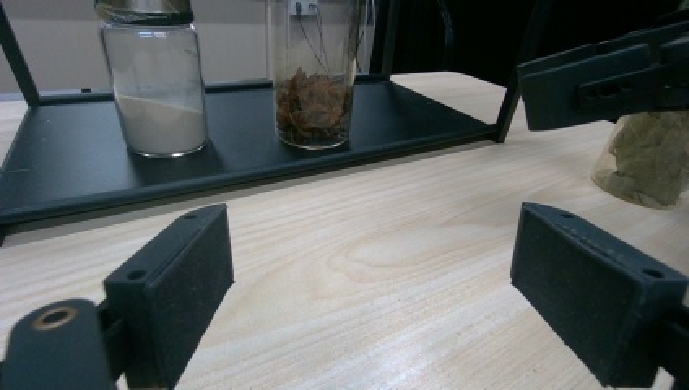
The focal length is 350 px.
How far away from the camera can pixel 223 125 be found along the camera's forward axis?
308 millimetres

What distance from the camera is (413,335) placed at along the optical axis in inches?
5.98

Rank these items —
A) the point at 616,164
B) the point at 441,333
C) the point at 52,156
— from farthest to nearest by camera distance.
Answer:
1. the point at 616,164
2. the point at 52,156
3. the point at 441,333

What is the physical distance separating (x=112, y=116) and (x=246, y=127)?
0.382 feet

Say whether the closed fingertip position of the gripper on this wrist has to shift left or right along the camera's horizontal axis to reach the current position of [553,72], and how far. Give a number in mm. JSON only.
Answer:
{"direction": "right", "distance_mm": 69}

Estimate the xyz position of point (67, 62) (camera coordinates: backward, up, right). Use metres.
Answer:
(-1.242, 0.471, -0.983)

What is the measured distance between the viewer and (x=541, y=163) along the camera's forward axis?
1.038 feet

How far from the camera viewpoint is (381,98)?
0.414 m

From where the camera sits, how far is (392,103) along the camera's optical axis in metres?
0.402

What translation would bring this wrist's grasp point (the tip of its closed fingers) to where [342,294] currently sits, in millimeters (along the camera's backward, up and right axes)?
(-55, -40, -11)

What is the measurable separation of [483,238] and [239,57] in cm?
154.7

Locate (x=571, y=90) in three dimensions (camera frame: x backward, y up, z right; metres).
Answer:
(-0.131, 0.039, 0.085)

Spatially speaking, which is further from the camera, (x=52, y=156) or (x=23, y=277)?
(x=52, y=156)

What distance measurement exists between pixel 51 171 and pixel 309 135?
17.2 cm

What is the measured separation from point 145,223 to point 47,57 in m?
1.444

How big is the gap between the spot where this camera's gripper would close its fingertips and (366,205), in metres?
0.122

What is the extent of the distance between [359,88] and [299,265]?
12.35 inches

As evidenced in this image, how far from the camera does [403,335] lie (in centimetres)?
15.2

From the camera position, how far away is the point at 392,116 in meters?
0.364

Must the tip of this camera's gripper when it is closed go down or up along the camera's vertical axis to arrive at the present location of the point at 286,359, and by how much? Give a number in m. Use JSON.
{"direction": "down", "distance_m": 0.057}

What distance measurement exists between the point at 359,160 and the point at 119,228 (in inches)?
6.56

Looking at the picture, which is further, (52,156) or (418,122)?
(418,122)

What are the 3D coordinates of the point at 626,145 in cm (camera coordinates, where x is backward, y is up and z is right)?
(-26.3, 3.7, 21.3)

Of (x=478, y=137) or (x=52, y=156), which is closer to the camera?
(x=52, y=156)

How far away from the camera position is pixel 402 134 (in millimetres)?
326

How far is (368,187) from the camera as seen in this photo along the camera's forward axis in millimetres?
256

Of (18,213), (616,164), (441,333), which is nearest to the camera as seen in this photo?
(441,333)
